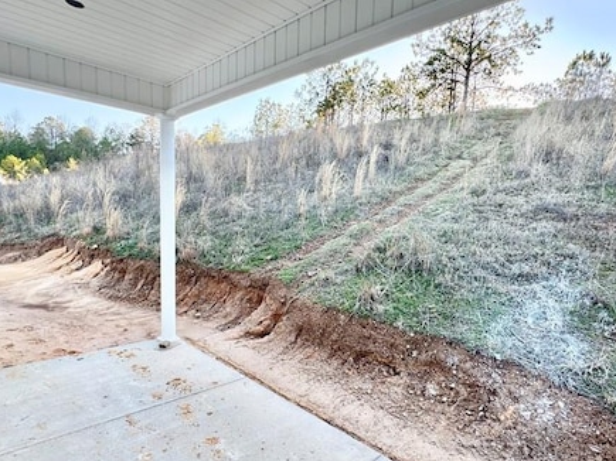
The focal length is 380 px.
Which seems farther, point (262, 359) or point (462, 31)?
point (462, 31)

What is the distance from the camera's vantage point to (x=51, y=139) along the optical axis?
74.9ft

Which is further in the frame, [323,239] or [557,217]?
[323,239]

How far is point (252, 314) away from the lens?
4652 mm

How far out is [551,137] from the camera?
17.2ft

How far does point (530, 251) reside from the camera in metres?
3.77

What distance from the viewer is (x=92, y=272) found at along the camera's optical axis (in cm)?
732

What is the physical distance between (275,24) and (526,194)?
351 centimetres

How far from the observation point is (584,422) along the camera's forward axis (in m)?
2.30

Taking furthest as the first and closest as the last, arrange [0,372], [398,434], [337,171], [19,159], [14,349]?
[19,159], [337,171], [14,349], [0,372], [398,434]

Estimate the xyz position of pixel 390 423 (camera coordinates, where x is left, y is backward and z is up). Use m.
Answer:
(-0.60, -2.65, -1.42)

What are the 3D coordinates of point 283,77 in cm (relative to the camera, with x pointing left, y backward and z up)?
(17, -297, 112)

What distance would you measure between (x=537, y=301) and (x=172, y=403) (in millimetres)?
3125

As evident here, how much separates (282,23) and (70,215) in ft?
30.6

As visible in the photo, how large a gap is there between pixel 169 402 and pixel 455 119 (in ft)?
21.6

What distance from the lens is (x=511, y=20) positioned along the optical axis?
687 cm

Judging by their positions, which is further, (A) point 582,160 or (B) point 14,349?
(A) point 582,160

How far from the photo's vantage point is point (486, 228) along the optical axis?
4.28 metres

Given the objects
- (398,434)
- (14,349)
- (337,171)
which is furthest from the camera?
(337,171)

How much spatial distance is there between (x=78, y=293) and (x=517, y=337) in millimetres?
6535

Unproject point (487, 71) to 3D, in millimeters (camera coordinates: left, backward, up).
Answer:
(-3334, -7280, 2902)

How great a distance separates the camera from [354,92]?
29.7 ft

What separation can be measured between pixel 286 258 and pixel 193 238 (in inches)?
82.6
